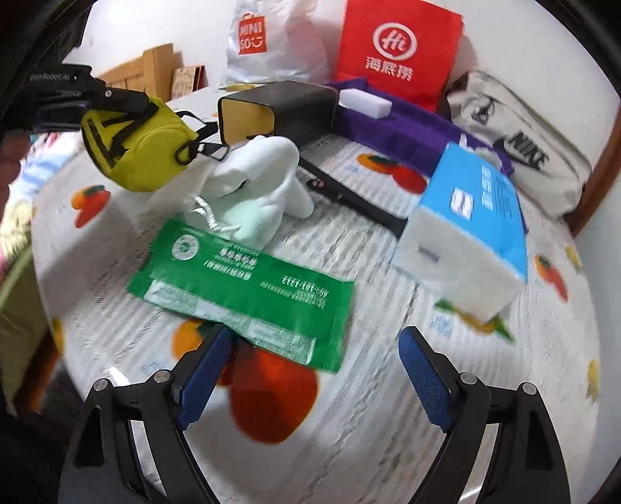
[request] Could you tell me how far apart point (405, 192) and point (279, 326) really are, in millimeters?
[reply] 180 mm.
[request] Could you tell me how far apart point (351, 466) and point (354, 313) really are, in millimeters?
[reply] 87 mm.
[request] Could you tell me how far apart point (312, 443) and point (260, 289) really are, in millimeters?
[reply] 85 mm.
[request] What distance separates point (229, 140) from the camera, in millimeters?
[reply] 222 mm.
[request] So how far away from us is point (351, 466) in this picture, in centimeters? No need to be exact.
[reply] 8 cm.
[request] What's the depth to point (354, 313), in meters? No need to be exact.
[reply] 0.14 m.
